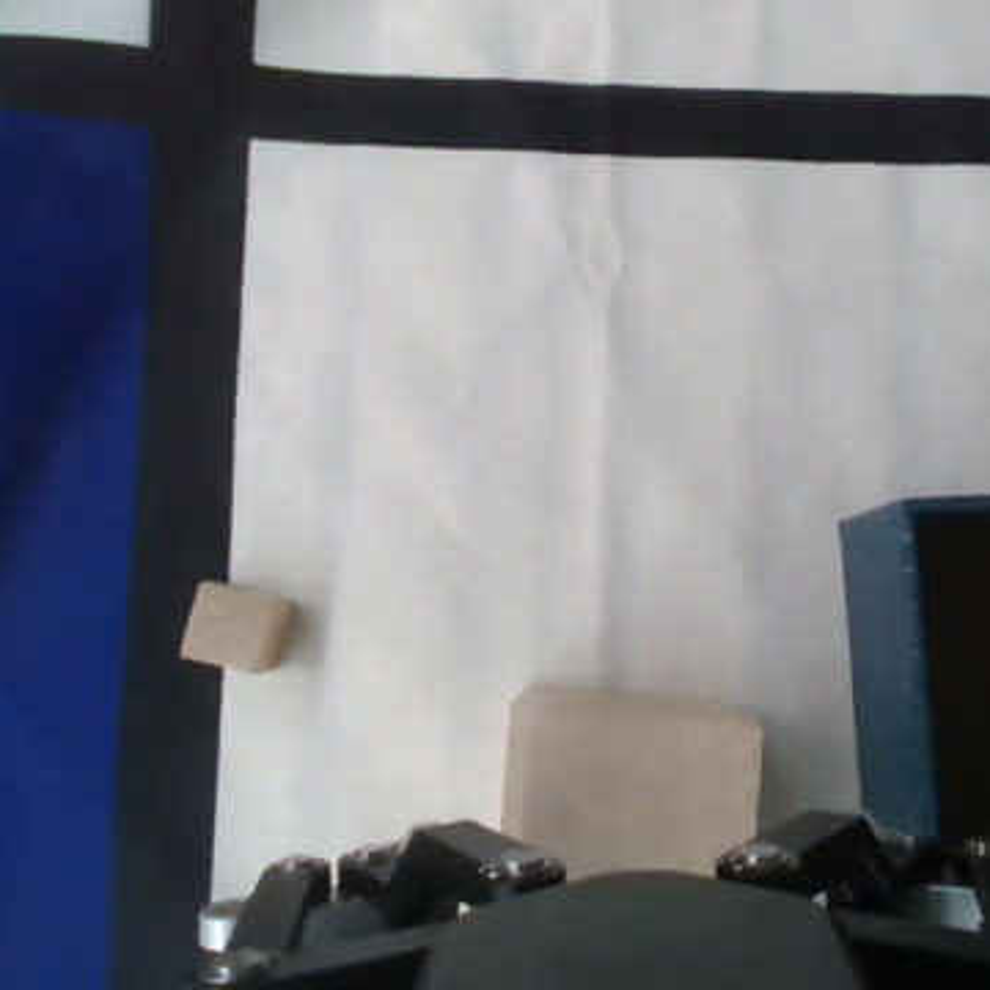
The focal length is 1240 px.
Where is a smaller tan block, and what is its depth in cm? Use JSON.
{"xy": [235, 628], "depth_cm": 32.0}
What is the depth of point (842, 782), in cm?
34.1
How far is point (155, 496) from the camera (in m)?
0.338
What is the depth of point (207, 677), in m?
0.334
